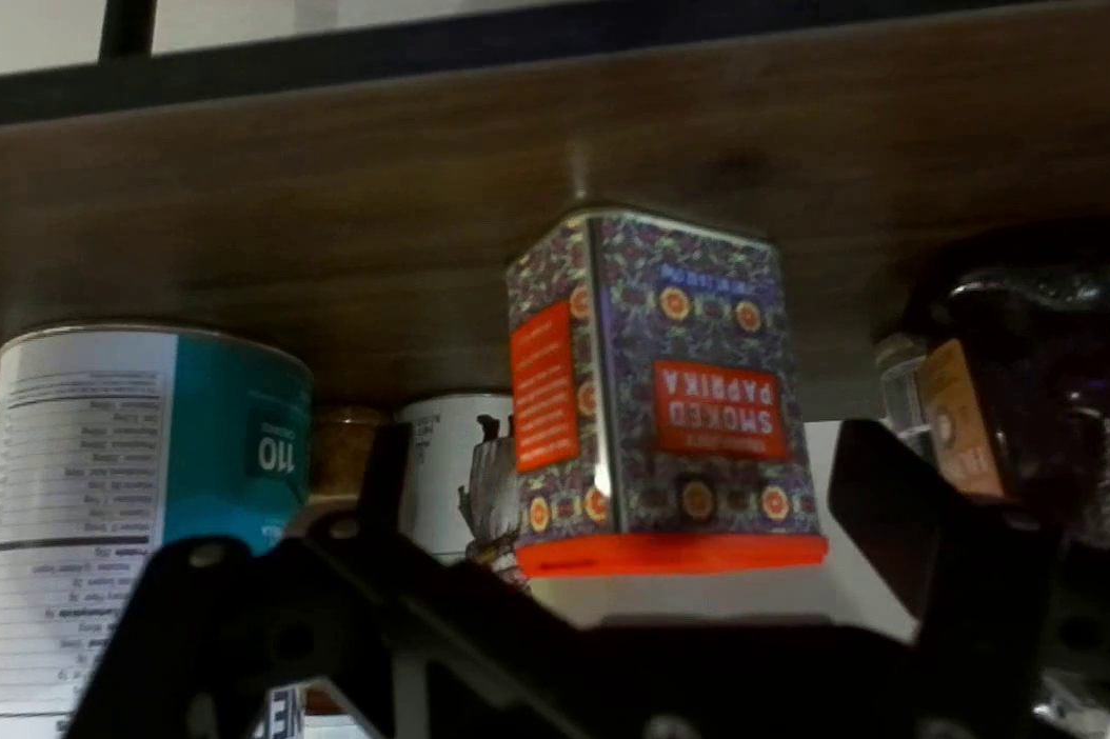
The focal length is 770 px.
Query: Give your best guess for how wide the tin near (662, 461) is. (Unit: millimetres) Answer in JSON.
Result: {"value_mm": 65}
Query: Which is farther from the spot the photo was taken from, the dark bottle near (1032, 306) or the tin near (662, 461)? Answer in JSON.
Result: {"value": "dark bottle"}
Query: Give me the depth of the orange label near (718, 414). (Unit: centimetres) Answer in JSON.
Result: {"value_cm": 16.6}
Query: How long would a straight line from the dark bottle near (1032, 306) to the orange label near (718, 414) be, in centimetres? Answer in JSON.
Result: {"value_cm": 8.8}
